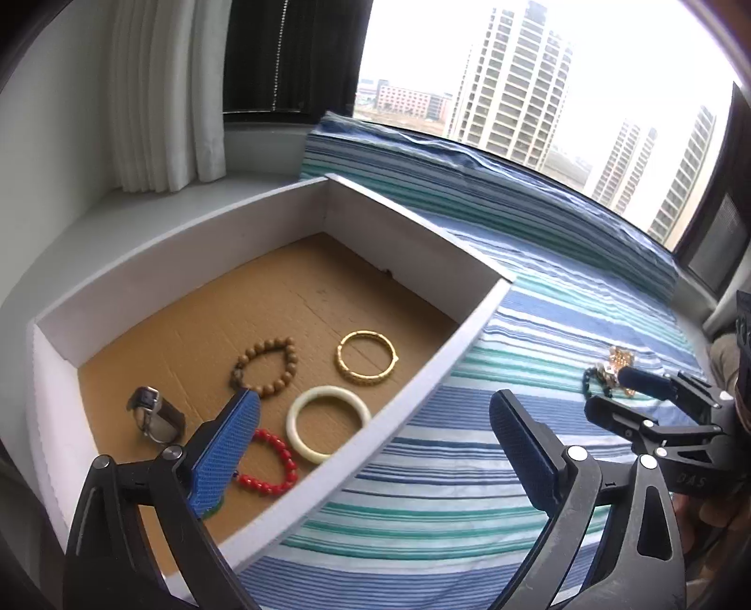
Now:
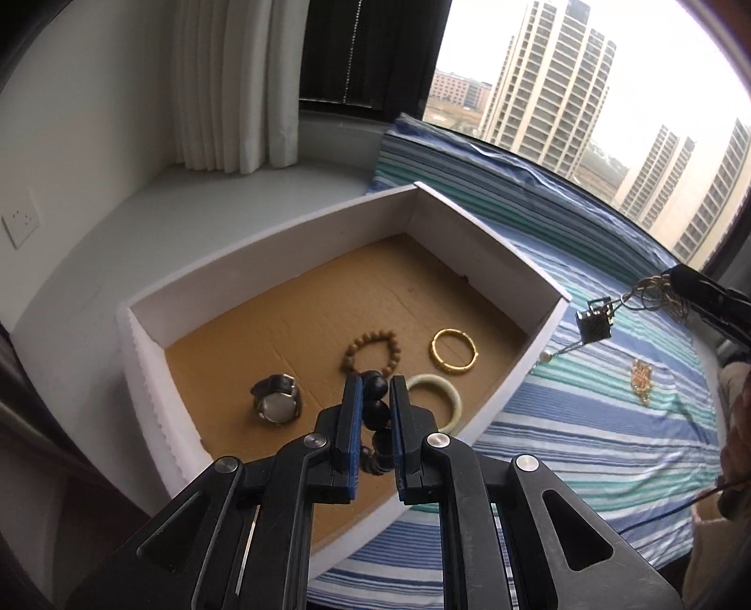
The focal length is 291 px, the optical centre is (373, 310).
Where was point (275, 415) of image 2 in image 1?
[159, 435]
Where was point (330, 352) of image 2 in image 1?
[222, 365]
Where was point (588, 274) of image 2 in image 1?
[547, 259]
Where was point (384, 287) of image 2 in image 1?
[290, 290]
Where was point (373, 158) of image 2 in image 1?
[299, 162]
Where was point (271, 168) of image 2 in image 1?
[200, 183]
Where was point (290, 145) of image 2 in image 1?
[217, 158]
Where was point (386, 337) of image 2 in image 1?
[282, 346]
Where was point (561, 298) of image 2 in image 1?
[500, 279]
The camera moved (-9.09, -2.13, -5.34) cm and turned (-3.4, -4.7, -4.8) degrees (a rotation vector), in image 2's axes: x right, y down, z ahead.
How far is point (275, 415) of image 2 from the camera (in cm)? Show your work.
Same point in image 1: (159, 435)
Lens distortion: too large to triangulate
Depth by eye: about 27.2 cm
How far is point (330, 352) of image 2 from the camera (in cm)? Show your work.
Same point in image 1: (222, 365)
Lens distortion: too large to triangulate
Depth by eye: about 34.6 cm
